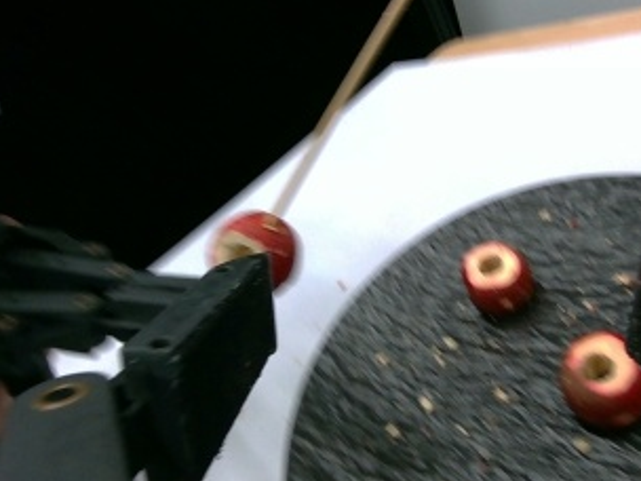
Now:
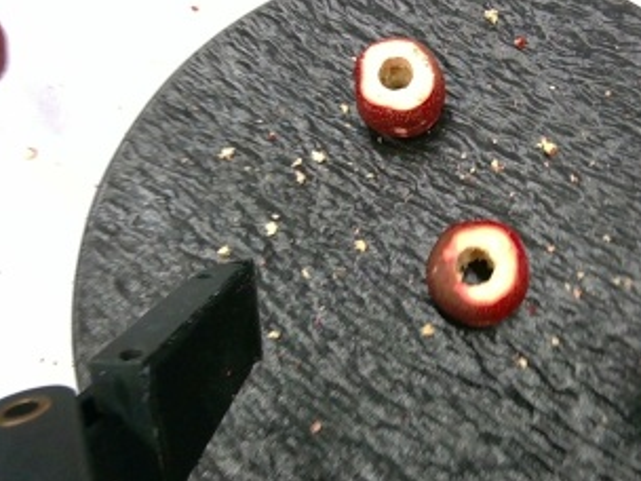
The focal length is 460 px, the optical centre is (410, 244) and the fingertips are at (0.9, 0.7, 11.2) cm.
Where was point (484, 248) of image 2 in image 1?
[599, 351]
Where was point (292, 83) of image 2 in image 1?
[420, 305]
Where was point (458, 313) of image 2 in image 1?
[599, 411]
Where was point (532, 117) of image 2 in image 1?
[602, 265]
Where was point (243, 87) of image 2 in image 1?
[384, 322]
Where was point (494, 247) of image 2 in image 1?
[606, 348]
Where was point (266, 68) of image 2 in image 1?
[400, 301]
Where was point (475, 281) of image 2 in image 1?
[601, 378]
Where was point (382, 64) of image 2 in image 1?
[479, 260]
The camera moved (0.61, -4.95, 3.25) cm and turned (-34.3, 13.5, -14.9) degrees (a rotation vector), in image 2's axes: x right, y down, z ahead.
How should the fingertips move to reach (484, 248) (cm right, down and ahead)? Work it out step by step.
Match in image 1: (599, 351)
Lens distortion: small
With the camera's turn undone = (599, 351) rotated by (34.3, -13.5, 14.9) degrees = (486, 100)
Shift in y = 100 - 248 = -148 px
Pixels from centre = 100 - 244 = -144 px
Depth = (focal length * move down - pixels from centre * move ahead) / shift = (460 * (-4.95) - (-144) * 3.25) / (-148) = (-2277 - (-468)) / (-148) = -1809 / (-148) = 12.2 cm
Right of the camera = (x - centre x) * depth / focal length = (484 - 410) * 12.2 / 460 = 2.0 cm
Down from the camera = (y - centre y) * depth / focal length = (248 - 244) * 12.2 / 460 = 0.1 cm
Offset = (right, down, depth) - fingertips = (2.0, 0.1, 12.2) - (0.9, 0.7, 11.2) = (1.1, -0.6, 1.0) cm
If I closed now, would that point be between the fingertips? maybe
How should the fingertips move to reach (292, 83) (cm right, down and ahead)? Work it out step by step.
Match in image 1: (420, 305)
Lens distortion: small
With the camera's turn undone = (420, 305) rotated by (34.3, -13.5, 14.9) degrees = (325, -4)
Shift in y = -4 - 83 = -87 px
Pixels from centre = -4 - 244 = -248 px
Depth = (focal length * move down - pixels from centre * move ahead) / shift = (460 * (-4.95) - (-248) * 3.25) / (-87) = (-2277 - (-806)) / (-87) = -1471 / (-87) = 16.9 cm
Right of the camera = (x - centre x) * depth / focal length = (292 - 410) * 16.9 / 460 = -4.3 cm
Down from the camera = (y - centre y) * depth / focal length = (83 - 244) * 16.9 / 460 = -5.9 cm
Offset = (right, down, depth) - fingertips = (-4.3, -5.9, 16.9) - (0.9, 0.7, 11.2) = (-5.2, -6.6, 5.7) cm
If I closed now, would that point be between the fingertips? no
